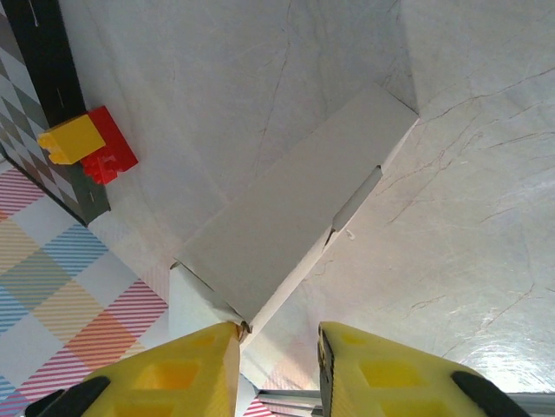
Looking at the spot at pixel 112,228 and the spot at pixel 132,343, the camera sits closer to the spot at pixel 112,228.
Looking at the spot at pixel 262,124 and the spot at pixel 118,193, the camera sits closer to the spot at pixel 262,124.
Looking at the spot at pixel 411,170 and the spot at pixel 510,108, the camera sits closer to the spot at pixel 510,108.
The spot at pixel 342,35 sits 158 millimeters from the camera.
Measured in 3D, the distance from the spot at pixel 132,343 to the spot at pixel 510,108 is 709 millimeters.
